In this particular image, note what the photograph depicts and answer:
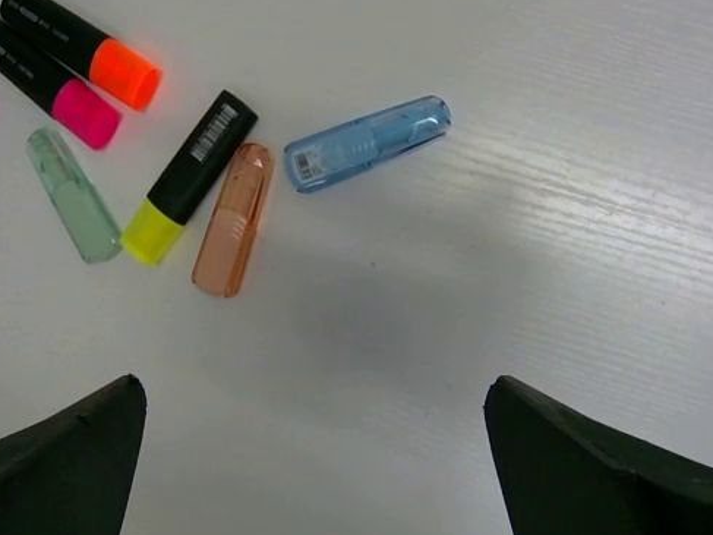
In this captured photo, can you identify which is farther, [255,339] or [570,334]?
[255,339]

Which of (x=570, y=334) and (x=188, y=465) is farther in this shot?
(x=188, y=465)

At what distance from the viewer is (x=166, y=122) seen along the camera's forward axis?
0.321m

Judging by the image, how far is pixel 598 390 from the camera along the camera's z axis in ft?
0.941

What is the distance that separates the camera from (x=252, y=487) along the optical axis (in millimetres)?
335

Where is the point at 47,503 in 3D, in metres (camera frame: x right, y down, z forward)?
(-0.051, 0.039, 0.090)

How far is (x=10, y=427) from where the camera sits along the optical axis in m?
0.371

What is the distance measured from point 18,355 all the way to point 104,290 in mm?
84

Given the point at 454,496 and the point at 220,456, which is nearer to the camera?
the point at 454,496

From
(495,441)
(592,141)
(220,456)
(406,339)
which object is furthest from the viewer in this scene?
(220,456)

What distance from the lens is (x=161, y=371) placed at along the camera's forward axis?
33.9 cm

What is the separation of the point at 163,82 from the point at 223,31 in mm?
44

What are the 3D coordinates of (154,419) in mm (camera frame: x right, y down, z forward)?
(-125, 94, 345)

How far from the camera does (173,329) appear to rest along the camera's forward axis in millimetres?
335

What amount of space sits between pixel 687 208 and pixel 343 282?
16.6 cm

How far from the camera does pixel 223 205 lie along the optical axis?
0.309 m

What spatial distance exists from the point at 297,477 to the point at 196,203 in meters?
0.167

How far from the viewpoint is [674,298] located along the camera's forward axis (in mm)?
275

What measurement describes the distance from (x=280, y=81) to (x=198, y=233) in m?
0.094

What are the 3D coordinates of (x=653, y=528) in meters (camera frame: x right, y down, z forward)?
(0.039, 0.034, 0.075)

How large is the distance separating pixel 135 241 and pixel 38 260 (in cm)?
8.2

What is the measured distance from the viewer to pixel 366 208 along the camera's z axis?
0.992 feet

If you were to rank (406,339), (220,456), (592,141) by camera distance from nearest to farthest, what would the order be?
(592,141), (406,339), (220,456)
